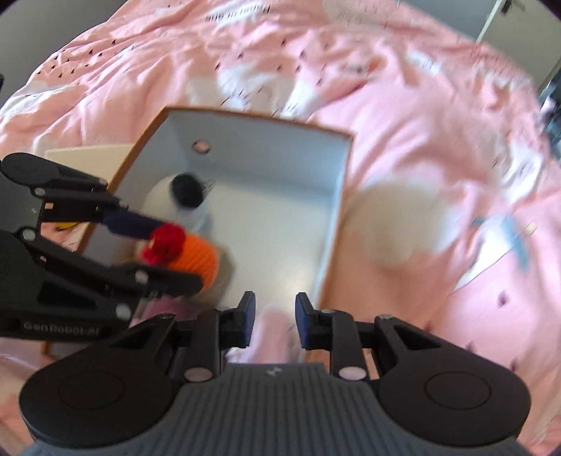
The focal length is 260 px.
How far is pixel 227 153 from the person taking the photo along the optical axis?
31.9 centimetres

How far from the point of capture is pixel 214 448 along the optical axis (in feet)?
0.108

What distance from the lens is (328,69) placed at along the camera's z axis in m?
0.429

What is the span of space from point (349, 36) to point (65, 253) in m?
0.735

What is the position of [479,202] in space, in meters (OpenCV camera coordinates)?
(0.269, -0.044, 0.269)

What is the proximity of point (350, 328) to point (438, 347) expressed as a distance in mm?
32

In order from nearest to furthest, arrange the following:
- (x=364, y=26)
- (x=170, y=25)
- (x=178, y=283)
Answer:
(x=178, y=283) < (x=170, y=25) < (x=364, y=26)

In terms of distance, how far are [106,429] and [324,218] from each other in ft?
1.037

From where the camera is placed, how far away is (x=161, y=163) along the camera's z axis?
0.951 feet

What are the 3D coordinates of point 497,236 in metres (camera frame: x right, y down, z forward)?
(0.261, 0.001, 0.228)

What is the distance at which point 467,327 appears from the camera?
206mm

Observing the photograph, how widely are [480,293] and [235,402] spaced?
0.936 ft

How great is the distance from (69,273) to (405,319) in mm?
290

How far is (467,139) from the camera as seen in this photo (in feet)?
1.113

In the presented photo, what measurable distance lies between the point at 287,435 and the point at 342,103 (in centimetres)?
42.7

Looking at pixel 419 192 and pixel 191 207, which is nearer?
pixel 191 207

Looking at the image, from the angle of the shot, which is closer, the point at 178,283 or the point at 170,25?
the point at 178,283

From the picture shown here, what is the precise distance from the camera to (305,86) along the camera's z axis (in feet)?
1.314

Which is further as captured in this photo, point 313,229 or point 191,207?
point 313,229

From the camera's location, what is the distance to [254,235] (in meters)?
0.318

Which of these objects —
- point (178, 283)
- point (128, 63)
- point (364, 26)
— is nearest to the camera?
point (178, 283)

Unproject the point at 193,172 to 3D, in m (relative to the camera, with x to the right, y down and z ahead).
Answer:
(-0.117, -0.092, 0.356)

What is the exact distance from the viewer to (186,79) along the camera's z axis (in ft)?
1.203
